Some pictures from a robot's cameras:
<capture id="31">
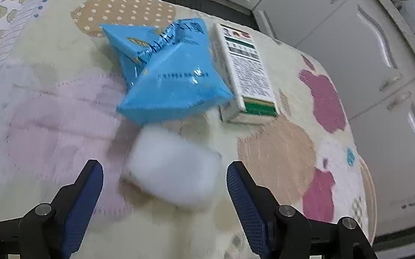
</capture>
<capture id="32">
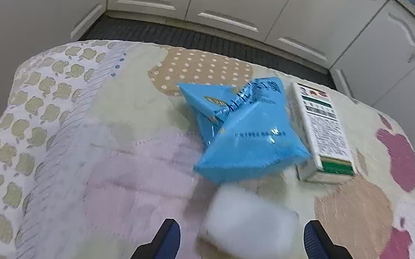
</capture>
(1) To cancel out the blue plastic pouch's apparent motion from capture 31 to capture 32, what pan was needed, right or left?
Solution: right
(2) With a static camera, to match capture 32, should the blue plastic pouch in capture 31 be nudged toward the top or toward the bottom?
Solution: toward the bottom
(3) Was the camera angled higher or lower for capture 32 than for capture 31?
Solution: higher
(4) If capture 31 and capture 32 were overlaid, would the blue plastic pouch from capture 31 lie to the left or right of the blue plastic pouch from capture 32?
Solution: left
